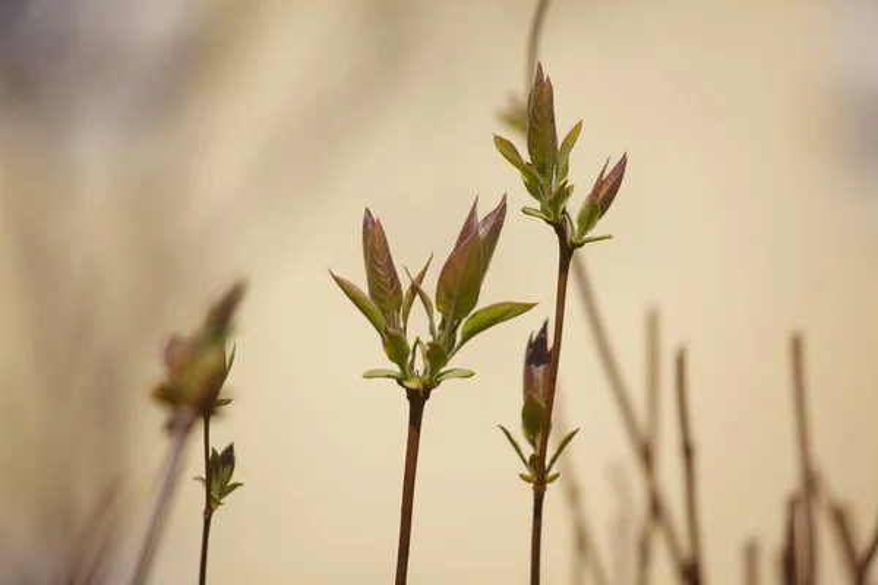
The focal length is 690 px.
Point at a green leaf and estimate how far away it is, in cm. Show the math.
Location: (382, 274)
Edges: (368, 209), (394, 326)
Apparent size = √((394 − 368)² + (326 − 209)²) = 120 px
Physical size ≈ 1.9 cm
Distance = focal length × physical size ÷ apparent size = 690 × 1.9 ÷ 120 = 10.9 cm
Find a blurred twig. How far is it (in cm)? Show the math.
Location: (628, 413)
Edges: (575, 258), (684, 576)
Apparent size = √((684 − 575)² + (576 − 258)²) = 336 px
Physical size ≈ 9.1 cm
Distance = focal length × physical size ÷ apparent size = 690 × 9.1 ÷ 336 = 18.7 cm
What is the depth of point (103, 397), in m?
0.20
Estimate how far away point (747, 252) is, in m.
0.18
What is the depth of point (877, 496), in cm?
17.5
